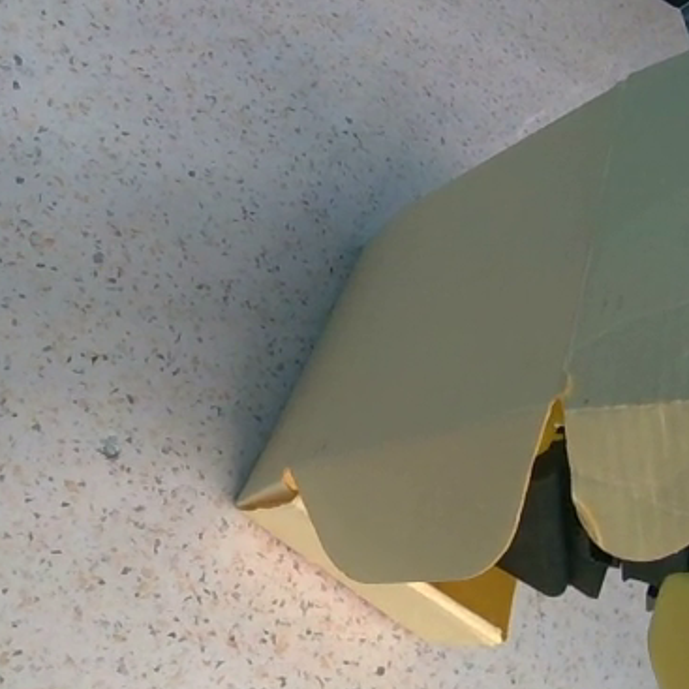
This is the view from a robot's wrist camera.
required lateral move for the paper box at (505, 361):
Right
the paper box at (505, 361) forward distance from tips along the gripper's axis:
100 mm
